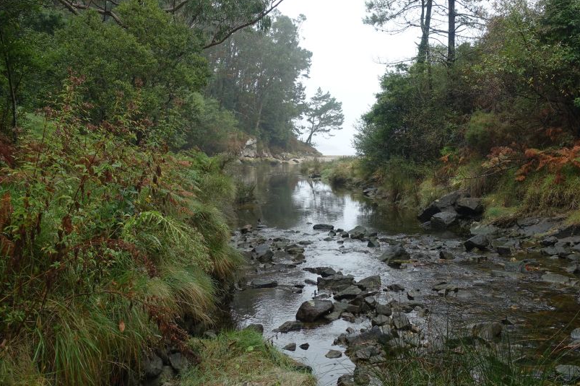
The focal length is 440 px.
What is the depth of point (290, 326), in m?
5.81
